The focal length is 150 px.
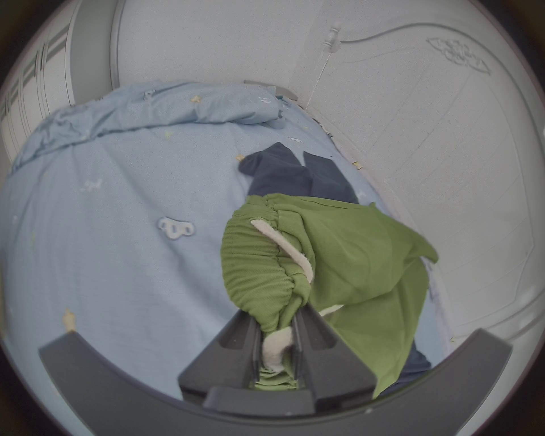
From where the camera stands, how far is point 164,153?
0.254m

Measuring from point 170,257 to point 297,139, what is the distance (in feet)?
1.511

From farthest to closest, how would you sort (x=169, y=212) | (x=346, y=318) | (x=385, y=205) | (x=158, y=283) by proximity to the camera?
1. (x=385, y=205)
2. (x=169, y=212)
3. (x=346, y=318)
4. (x=158, y=283)

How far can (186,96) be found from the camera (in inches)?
12.57

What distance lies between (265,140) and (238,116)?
0.119 meters

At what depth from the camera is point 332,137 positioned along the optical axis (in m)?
0.530

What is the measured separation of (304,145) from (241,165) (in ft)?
0.828

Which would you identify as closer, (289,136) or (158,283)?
(158,283)

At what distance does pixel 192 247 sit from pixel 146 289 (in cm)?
8.0

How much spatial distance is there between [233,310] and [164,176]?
248 mm

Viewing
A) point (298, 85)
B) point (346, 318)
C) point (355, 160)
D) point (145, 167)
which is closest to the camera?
point (346, 318)

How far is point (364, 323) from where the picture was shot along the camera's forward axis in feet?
0.539

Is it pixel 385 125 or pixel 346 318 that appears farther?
pixel 385 125

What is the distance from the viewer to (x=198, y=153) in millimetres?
278

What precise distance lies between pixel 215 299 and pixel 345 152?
592mm

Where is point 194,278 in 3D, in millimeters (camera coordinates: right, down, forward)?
(-94, 73, 160)

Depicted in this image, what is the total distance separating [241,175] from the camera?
0.273m

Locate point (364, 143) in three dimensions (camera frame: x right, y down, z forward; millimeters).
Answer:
(342, -276, 450)

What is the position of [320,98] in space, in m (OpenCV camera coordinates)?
(0.259, -0.637, 0.625)

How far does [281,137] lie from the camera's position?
0.412m

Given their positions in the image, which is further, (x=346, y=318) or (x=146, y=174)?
(x=146, y=174)

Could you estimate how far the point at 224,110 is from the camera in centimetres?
35.9

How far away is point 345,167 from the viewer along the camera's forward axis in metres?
0.422
